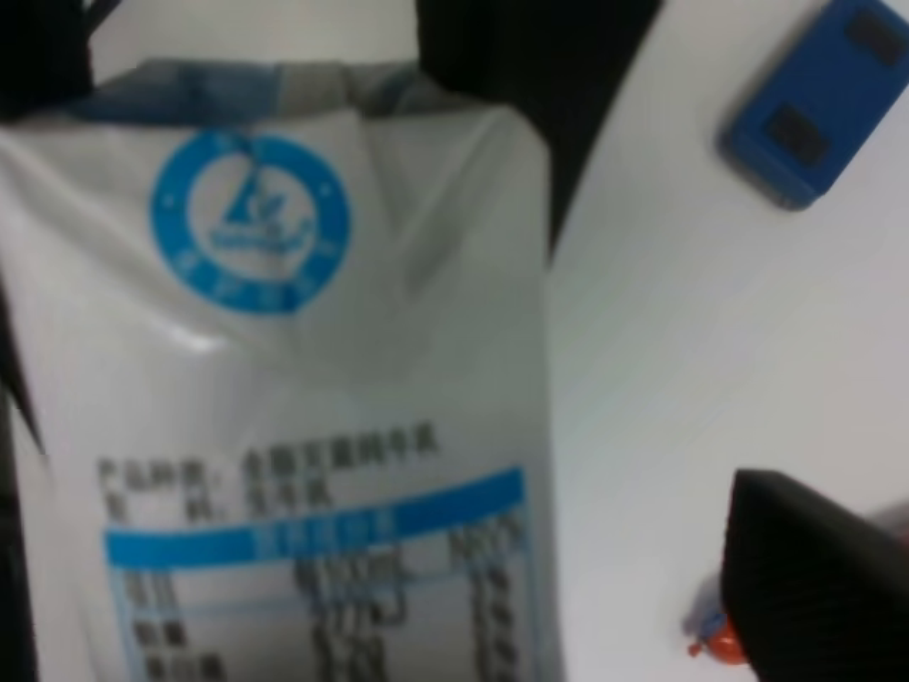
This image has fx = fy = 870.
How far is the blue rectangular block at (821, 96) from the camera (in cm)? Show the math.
Actual size ≈ 4.9 cm
Endpoints: (778, 60), (868, 136)
Size in pixels = √((868 - 778)² + (136 - 60)²) = 118 px
Depth = focal length × actual size / size in pixels = 870 × 4.9 / 118 = 36.1 cm
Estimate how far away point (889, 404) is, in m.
0.392
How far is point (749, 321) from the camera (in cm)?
39.2
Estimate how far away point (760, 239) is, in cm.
39.9
